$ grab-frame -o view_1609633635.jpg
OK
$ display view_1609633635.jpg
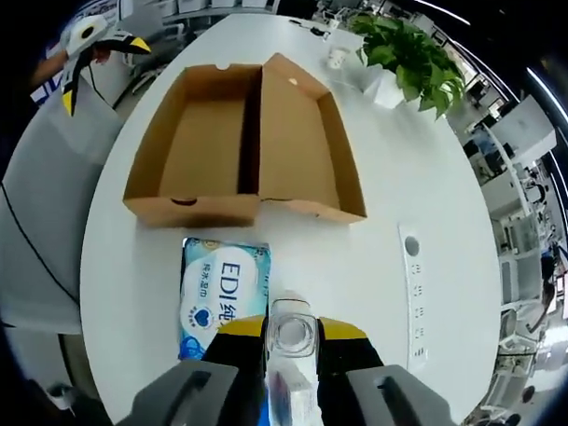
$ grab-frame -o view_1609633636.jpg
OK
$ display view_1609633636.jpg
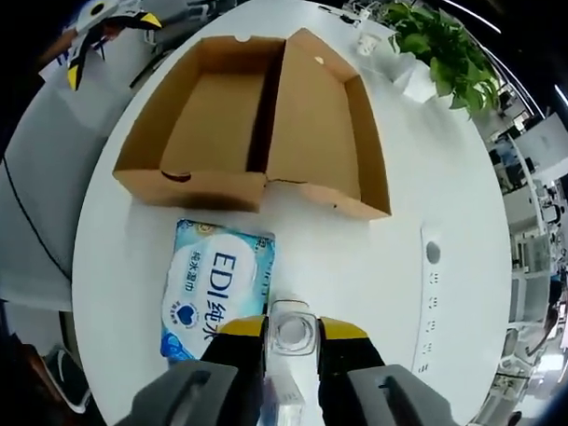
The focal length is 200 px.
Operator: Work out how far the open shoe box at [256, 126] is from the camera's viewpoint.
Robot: roughly 27.1cm
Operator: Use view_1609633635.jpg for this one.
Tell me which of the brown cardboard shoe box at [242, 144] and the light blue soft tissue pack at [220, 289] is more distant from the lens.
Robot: the brown cardboard shoe box
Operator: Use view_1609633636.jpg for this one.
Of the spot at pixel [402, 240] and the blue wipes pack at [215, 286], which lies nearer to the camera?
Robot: the blue wipes pack at [215, 286]
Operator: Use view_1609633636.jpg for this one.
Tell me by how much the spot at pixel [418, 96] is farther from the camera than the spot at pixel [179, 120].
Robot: roughly 12.9cm
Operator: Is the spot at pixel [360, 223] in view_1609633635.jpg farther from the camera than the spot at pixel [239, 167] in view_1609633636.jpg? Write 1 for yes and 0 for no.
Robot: 1
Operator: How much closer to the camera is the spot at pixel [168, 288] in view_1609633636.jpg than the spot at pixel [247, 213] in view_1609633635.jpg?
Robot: 8.5cm
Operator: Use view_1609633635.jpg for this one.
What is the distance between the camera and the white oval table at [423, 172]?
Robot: roughly 41.1cm
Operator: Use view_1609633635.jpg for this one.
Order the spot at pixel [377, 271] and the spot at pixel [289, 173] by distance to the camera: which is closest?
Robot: the spot at pixel [289, 173]
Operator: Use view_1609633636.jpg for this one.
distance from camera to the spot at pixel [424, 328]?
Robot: roughly 22.1cm
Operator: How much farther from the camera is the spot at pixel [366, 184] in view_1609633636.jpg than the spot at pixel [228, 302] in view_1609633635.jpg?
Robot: 8.8cm
